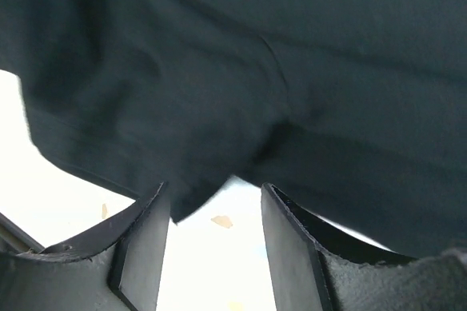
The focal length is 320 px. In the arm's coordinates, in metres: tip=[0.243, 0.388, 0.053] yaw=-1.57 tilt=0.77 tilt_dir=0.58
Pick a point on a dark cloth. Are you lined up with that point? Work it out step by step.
Dark cloth: at (308, 76)
Where the gripper would land, going straight down: (244, 171)
Gap right in the image ≈ 0.031 m
Gap up in the image ≈ 0.053 m
Image right, in the arm's axes = (cos(yaw), sin(yaw)) = (cos(-1.57), sin(-1.57)) = (0.001, -1.000)
Image up, in the arm's axes = (-sin(yaw), cos(yaw)) = (1.000, 0.001)
Move = gap right * image right + gap up * image up = 0.031 * (0.001, -1.000) + 0.053 * (1.000, 0.001) = (0.053, -0.031) m
Target = tip + move = (0.243, 0.388) + (0.053, -0.031) = (0.296, 0.357) m
Distance to move = sqrt(0.053^2 + (-0.031)^2) = 0.061 m
Lined up (within 0.02 m)? 0.061 >= 0.02, so no
